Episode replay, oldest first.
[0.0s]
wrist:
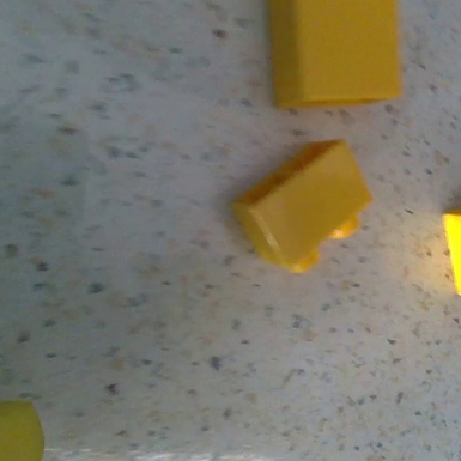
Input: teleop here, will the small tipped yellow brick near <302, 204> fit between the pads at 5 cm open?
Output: Yes.
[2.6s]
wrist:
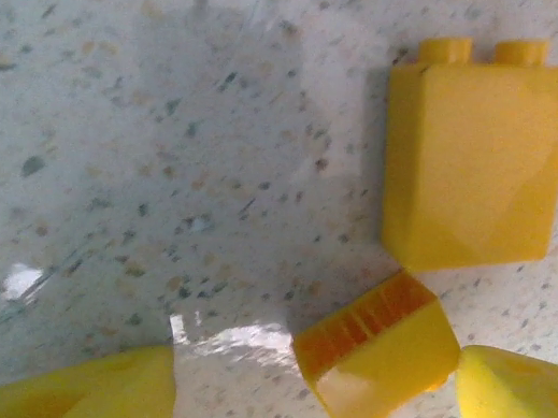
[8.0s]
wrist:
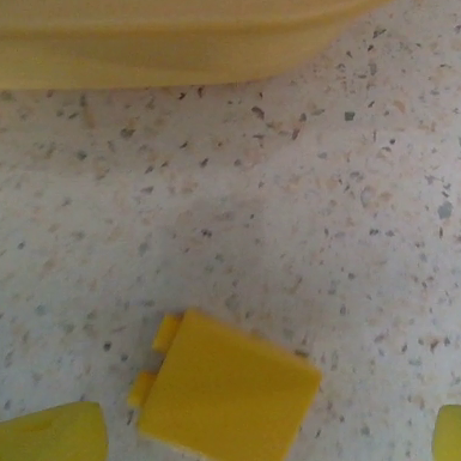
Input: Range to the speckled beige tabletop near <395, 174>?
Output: The depth is 13.3 cm.
